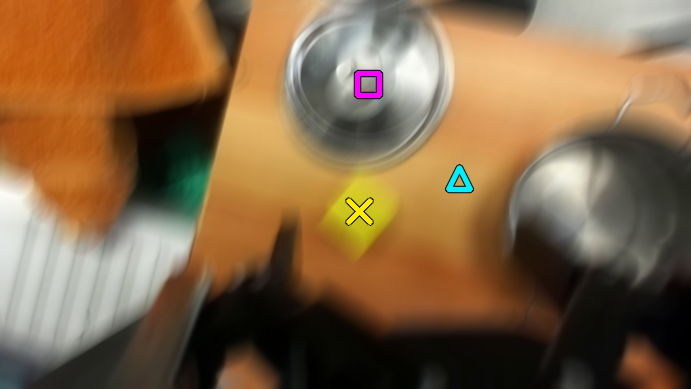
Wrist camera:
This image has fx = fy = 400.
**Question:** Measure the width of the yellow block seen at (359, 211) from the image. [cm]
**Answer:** around 3.3 centimeters

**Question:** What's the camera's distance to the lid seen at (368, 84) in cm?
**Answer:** around 25.0 centimeters

